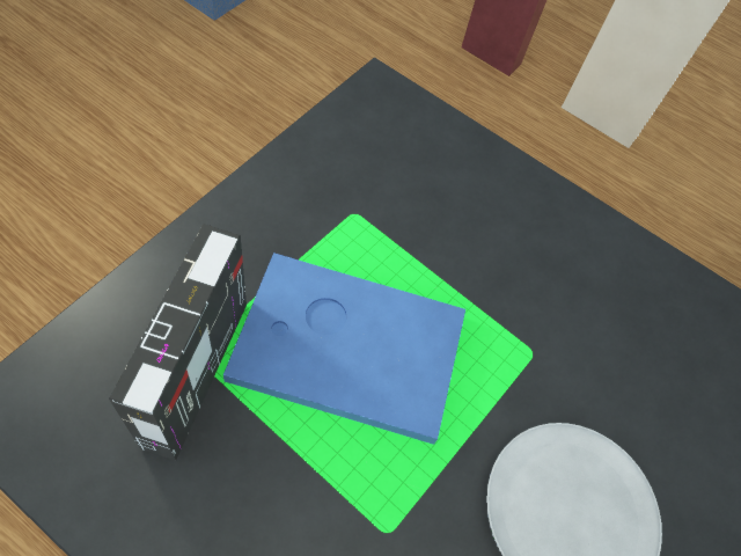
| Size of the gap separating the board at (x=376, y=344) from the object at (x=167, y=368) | 9 millimeters |
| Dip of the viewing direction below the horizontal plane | 59 degrees |
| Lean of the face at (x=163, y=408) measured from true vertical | 0 degrees |
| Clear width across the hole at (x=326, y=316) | 43 millimeters |
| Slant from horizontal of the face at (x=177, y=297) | 0 degrees |
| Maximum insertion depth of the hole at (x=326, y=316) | 4 millimeters |
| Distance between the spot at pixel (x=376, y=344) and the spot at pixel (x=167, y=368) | 233 millimeters |
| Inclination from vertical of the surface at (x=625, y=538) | 90 degrees |
